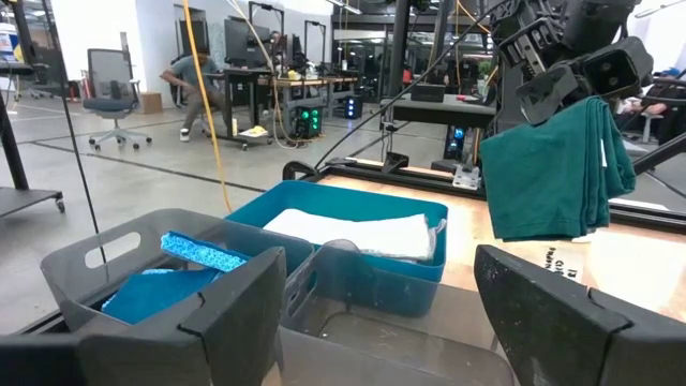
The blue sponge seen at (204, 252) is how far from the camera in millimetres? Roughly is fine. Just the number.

289

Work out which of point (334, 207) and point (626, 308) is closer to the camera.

point (626, 308)

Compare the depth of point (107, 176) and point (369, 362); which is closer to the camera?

point (369, 362)

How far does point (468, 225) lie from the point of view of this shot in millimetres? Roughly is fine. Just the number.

589

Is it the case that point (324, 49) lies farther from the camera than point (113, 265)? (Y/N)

Y

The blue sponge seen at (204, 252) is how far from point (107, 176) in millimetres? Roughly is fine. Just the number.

3517

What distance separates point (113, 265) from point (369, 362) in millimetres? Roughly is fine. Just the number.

270

